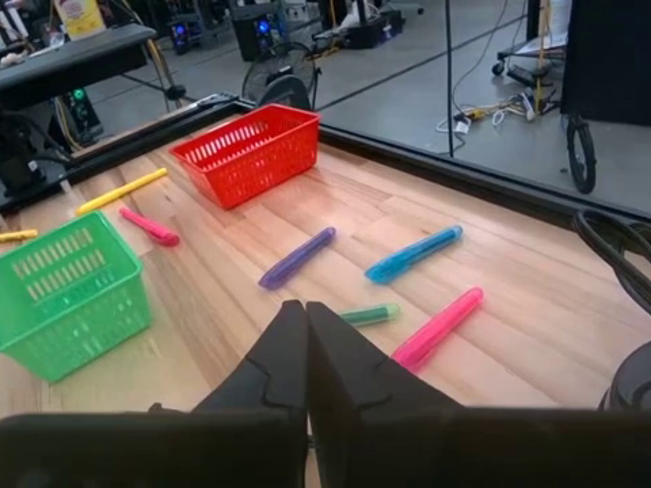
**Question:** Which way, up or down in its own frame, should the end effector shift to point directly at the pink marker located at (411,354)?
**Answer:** Shift down.

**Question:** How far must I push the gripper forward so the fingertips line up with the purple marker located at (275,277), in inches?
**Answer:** Something like 9.0 inches.

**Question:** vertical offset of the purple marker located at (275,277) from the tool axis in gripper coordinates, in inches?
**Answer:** It's 3.6 inches down in the gripper's frame.

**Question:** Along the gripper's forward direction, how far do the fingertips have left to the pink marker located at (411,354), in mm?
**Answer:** Estimated 125 millimetres.

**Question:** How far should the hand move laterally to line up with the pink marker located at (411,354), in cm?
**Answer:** Roughly 7.8 centimetres right.

